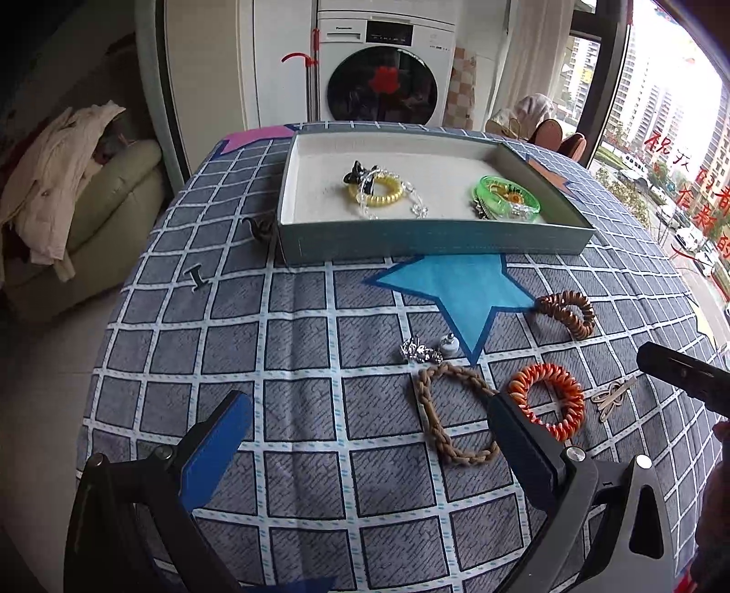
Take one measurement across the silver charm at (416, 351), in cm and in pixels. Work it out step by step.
Physical span ≈ 2.2 cm
Edge pixels: (402, 342), (432, 362)
Span in pixels = √((432 - 402)² + (362 - 342)²) = 36 px
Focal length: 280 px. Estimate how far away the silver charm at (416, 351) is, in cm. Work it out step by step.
Depth = focal length × physical span / span in pixels = 280 × 2.2 / 36 = 17.1 cm
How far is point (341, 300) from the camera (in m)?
0.19
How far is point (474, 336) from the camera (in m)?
0.18
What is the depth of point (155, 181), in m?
0.72
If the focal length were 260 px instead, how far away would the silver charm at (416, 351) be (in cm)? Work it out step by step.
Depth = focal length × physical span / span in pixels = 260 × 2.2 / 36 = 15.9 cm
